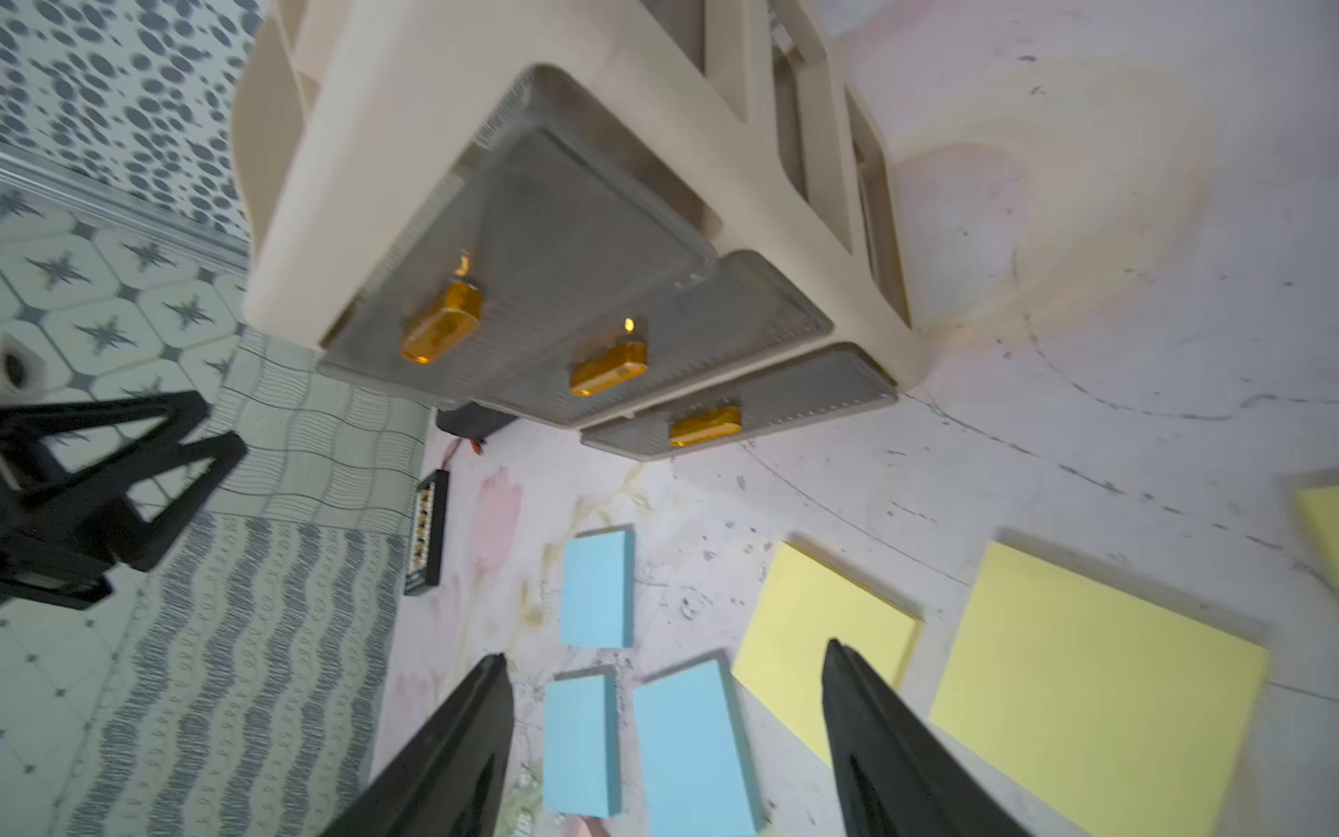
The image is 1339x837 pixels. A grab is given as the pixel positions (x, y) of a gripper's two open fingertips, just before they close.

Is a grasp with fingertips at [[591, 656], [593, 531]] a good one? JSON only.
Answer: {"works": true}

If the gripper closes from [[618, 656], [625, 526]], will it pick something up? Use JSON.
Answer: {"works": true}

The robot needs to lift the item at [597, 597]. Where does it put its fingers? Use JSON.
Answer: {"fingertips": [[592, 532], [605, 654]]}

